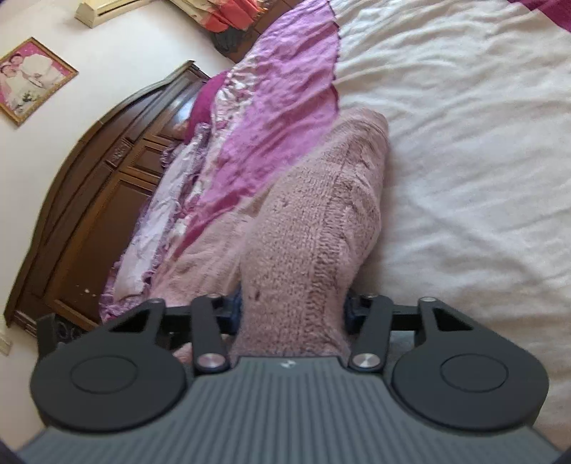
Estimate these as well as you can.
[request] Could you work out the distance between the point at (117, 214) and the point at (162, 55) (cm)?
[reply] The direct distance between the point at (117, 214) and the point at (162, 55) works out to 141.4 cm.
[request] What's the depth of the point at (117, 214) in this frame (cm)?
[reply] The camera's distance to the point at (117, 214) comes out to 104.8 cm.
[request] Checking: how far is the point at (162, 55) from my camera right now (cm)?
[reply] The distance from the camera to the point at (162, 55) is 163.3 cm.
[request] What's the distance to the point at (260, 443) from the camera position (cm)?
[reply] In this image, the depth of the point at (260, 443) is roughly 3.4 cm.
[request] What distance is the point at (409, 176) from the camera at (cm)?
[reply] The camera sees the point at (409, 176) at a depth of 16.7 cm.
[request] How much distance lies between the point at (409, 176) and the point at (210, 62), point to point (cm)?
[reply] The vector from the point at (409, 176) to the point at (210, 62) has a length of 237.1 cm.
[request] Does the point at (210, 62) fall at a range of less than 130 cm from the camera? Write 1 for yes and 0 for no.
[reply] 0
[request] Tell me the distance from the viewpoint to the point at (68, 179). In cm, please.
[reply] From the viewpoint of this photo, the point at (68, 179) is 98.4 cm away.
